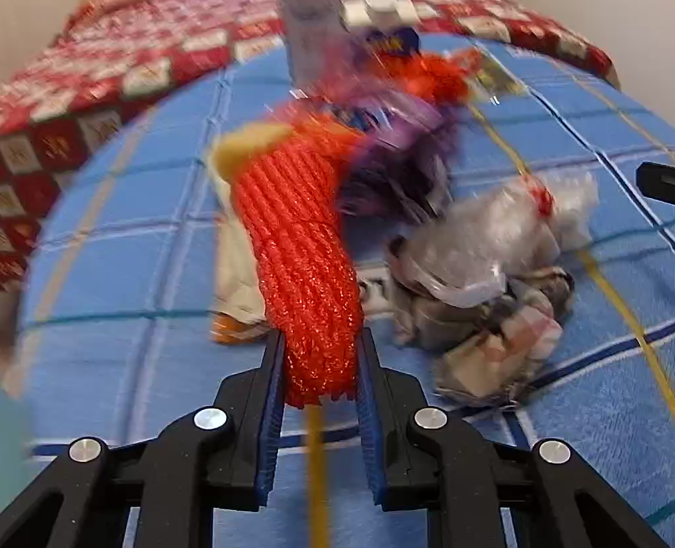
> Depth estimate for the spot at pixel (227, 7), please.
approx. 93.5 centimetres
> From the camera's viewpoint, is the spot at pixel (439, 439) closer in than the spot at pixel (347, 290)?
yes
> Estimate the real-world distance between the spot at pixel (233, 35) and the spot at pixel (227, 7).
approx. 46.5 centimetres
